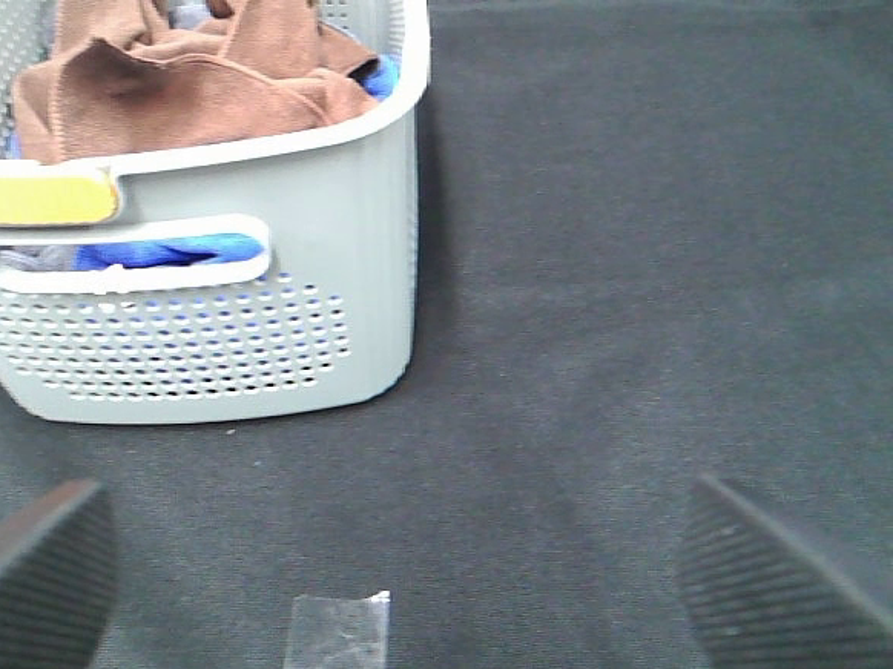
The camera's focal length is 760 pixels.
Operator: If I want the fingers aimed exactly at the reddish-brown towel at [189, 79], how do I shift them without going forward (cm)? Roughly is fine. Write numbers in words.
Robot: twelve centimetres left; five centimetres up
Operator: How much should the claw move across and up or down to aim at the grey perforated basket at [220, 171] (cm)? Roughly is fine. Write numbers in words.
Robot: six centimetres left; three centimetres up
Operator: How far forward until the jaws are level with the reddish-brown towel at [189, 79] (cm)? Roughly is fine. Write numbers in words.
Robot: thirty-eight centimetres
